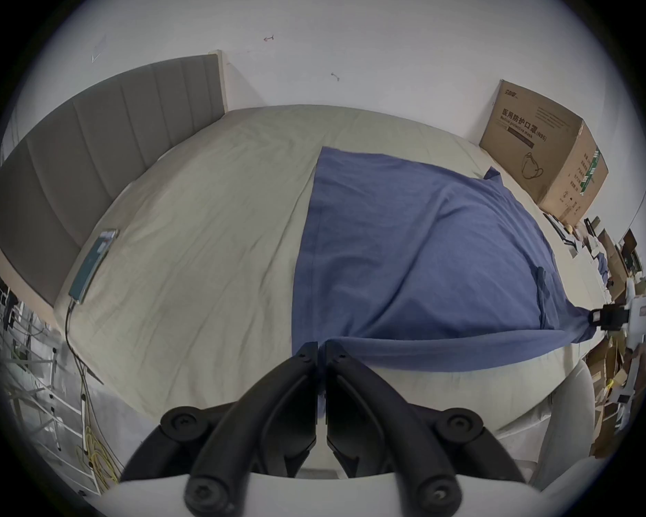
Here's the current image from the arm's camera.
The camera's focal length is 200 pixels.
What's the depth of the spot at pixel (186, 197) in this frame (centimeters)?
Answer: Somewhere near 29.3 cm.
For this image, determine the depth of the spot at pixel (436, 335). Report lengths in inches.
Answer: Around 6.8 in.
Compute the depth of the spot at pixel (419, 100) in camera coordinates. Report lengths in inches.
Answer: 27.9 in or so.
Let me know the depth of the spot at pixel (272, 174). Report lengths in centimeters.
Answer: I'd say 33.7 cm.
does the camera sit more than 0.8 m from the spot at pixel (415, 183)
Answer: no
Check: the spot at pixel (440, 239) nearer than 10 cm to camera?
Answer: no
